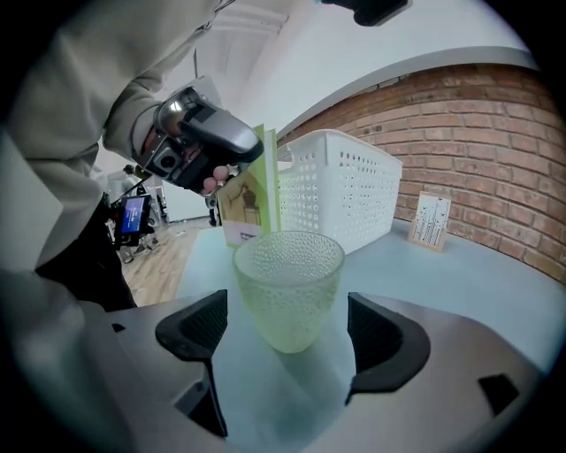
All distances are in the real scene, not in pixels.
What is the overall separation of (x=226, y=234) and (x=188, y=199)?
4165 mm

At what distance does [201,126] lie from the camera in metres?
0.095

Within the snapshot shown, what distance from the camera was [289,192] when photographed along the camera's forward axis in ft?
0.843

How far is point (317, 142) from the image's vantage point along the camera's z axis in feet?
0.540

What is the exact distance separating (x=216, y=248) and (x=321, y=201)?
299 millimetres

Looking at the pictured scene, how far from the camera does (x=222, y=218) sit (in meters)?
0.318

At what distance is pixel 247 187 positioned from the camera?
234mm

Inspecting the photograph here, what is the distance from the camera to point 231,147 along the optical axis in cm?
10.2

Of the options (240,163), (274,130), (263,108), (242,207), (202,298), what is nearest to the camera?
(202,298)

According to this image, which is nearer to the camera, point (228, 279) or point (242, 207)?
point (228, 279)

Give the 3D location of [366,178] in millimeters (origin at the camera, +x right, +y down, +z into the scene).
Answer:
(156, -91, 218)

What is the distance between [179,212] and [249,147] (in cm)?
456.0

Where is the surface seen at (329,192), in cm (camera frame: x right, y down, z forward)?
(6.9, -5.1, 18.8)

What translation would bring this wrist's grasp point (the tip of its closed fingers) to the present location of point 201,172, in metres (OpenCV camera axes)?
(-0.094, -0.121, 0.037)

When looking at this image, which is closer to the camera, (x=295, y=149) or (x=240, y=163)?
(x=240, y=163)

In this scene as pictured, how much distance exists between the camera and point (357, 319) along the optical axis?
0.063 meters

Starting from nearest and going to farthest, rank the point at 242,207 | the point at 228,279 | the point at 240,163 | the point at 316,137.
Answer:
the point at 240,163 → the point at 316,137 → the point at 228,279 → the point at 242,207

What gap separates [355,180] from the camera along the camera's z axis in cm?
20.5

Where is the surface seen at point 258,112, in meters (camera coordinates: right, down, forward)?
(-0.336, -1.582, 1.503)

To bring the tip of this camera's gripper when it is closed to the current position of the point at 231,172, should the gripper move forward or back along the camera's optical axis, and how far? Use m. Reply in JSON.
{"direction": "forward", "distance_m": 0.035}

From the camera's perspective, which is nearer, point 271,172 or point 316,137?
point 316,137

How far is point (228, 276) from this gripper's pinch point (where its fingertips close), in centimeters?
16.3

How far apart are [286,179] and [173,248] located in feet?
8.844

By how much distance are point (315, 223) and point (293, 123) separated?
1138mm

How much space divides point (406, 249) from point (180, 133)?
1.610 feet

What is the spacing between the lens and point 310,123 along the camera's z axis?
3.007 feet

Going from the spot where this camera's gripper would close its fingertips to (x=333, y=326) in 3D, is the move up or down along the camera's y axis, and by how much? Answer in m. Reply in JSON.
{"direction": "down", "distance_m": 0.063}
